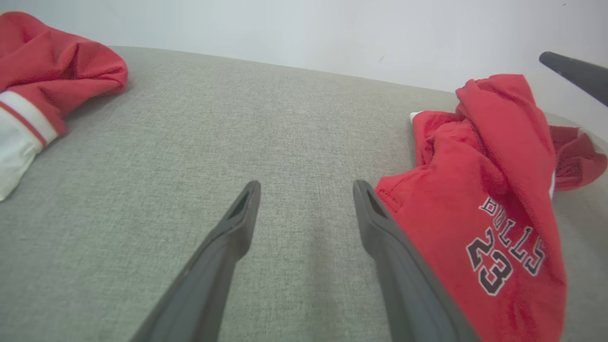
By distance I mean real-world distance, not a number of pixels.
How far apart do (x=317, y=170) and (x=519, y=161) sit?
0.503 feet

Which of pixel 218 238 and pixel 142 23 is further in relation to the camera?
pixel 142 23

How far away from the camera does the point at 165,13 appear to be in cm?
47.1

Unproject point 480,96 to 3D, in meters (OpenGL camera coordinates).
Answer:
(0.170, 0.083, -0.217)

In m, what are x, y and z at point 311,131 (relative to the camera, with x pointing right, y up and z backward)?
(0.007, 0.050, -0.228)

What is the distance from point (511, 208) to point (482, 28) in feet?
1.94

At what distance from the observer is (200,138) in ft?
0.64

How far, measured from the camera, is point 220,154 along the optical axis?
18.6cm

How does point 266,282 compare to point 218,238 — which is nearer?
point 218,238

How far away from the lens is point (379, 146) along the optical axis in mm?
230

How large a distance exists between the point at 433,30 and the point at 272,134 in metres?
0.55

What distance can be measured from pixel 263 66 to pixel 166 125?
0.19 meters

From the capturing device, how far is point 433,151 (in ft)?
0.68

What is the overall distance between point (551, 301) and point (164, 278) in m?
0.24

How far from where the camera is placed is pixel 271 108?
247 mm

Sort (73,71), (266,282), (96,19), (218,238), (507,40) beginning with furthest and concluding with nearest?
(507,40) → (96,19) → (73,71) → (266,282) → (218,238)

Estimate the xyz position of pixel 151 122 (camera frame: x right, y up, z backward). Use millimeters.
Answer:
(-136, 53, -202)

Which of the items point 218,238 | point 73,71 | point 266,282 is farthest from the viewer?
point 73,71

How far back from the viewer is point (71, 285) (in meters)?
0.11

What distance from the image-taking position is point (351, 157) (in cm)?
21.0

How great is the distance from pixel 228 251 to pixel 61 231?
129 millimetres

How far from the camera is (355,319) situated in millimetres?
127

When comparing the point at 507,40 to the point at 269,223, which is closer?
the point at 269,223
